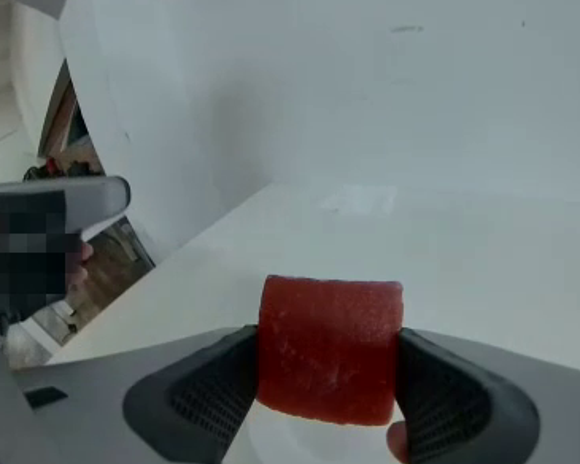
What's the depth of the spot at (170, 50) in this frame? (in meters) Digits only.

0.518

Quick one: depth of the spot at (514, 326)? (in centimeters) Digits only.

16.5

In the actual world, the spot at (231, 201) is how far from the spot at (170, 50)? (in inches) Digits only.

18.1

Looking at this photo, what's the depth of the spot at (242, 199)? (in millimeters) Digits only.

699

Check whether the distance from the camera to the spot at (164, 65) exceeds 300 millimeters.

yep

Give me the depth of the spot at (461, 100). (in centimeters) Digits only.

26.6

